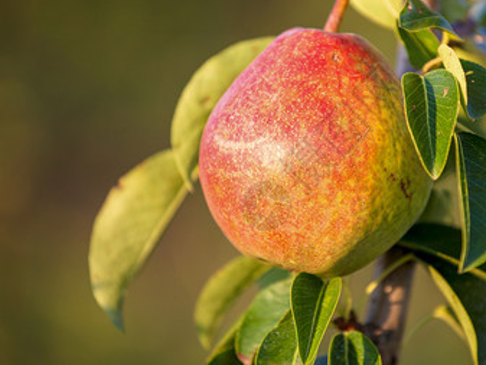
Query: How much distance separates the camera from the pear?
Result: About 28.8 centimetres
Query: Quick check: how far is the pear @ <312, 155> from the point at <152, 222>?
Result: About 13.1 centimetres
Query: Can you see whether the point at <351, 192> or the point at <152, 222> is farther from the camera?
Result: The point at <152, 222>
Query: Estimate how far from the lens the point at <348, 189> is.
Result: About 28.9 centimetres
